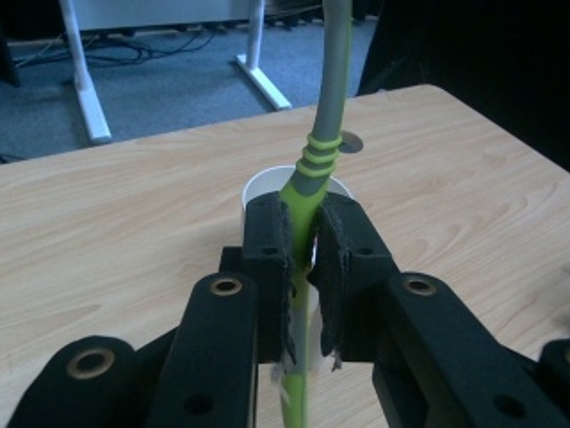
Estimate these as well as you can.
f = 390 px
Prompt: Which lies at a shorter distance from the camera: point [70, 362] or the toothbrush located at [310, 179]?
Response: point [70, 362]

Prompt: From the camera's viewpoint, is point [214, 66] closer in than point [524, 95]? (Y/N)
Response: N

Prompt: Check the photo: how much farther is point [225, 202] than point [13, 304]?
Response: 10.7 cm

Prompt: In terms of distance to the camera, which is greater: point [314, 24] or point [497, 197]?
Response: point [314, 24]

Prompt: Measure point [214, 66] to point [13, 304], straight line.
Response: 175.2 cm

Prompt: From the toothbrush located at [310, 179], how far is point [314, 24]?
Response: 257.2 cm

